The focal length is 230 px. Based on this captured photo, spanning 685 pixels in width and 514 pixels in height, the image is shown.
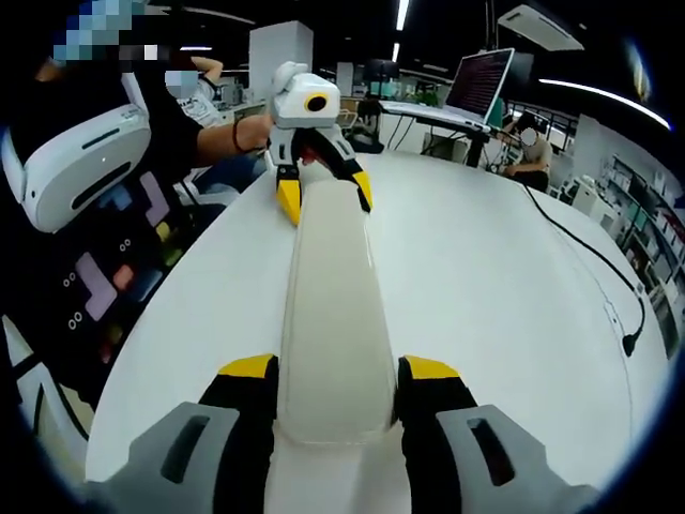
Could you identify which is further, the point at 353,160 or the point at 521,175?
the point at 521,175

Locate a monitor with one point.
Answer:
(478, 81)

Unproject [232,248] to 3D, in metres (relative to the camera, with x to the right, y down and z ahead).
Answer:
(-0.105, -0.008, 0.205)

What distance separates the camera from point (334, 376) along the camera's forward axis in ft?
0.299

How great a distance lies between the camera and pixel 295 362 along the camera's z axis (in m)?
0.095

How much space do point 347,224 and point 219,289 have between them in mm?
118

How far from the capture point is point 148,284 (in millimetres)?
189

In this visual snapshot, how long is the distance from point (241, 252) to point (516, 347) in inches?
10.29

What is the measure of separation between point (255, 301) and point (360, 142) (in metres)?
0.421

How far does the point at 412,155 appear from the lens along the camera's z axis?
1.599ft

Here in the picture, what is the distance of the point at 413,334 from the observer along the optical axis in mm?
147

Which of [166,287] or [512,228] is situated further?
[512,228]

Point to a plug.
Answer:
(629, 346)

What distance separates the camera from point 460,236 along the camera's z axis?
24.1cm

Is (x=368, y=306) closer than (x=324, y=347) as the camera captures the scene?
No

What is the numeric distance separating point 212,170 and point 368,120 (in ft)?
11.886

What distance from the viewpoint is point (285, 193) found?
0.725 ft

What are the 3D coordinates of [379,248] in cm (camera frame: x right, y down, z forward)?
(3.8, -0.8, 21.4)

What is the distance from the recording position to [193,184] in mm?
578
